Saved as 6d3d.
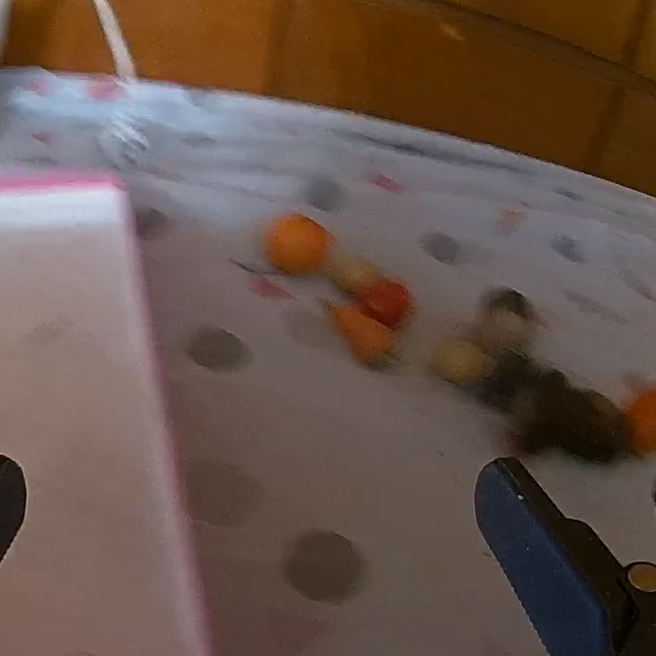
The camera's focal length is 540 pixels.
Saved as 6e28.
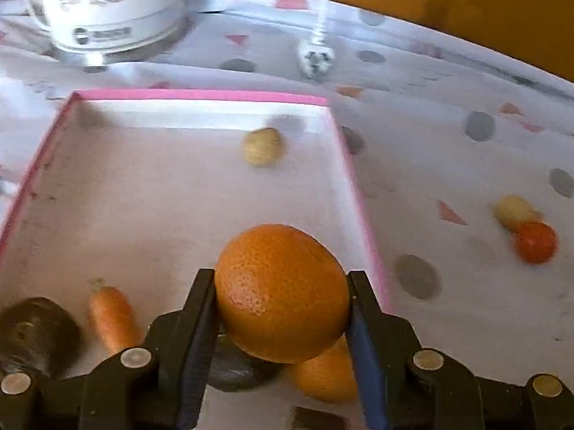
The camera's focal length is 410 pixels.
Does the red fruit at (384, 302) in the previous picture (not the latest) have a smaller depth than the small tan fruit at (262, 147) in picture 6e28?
No.
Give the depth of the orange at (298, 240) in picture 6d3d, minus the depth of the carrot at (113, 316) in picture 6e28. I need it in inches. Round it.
6
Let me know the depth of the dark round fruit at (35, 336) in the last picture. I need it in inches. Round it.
6
